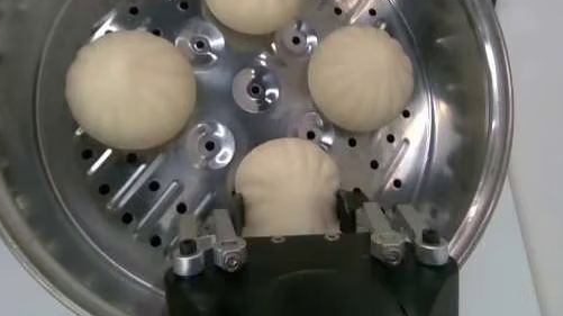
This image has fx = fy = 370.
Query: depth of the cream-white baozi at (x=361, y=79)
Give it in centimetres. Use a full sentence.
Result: From where the picture was taken, the cream-white baozi at (x=361, y=79) is about 23.5 cm away.
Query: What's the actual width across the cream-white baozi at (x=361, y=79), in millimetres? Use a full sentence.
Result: To grasp the cream-white baozi at (x=361, y=79), the gripper must open about 70 mm.
